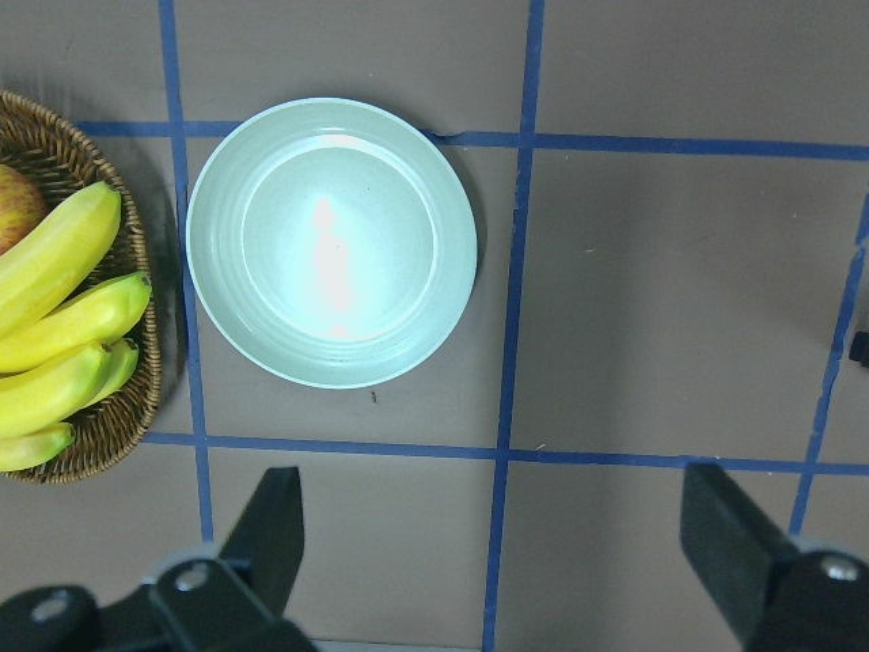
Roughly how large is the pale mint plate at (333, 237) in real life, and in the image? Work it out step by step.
Physical size ≈ 19.8 cm
Opposite edges: (331, 98), (331, 387)
Apparent size = 387 − 98 = 289 px
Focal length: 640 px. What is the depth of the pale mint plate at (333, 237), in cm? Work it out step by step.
Depth = focal length × physical size / apparent size = 640 × 19.8 / 289 = 43.8 cm
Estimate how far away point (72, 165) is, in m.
0.430
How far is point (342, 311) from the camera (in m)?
0.460
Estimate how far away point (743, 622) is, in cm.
11.2
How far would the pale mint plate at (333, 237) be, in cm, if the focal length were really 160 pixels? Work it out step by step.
Depth = focal length × physical size / apparent size = 160 × 19.8 / 289 = 11.0 cm
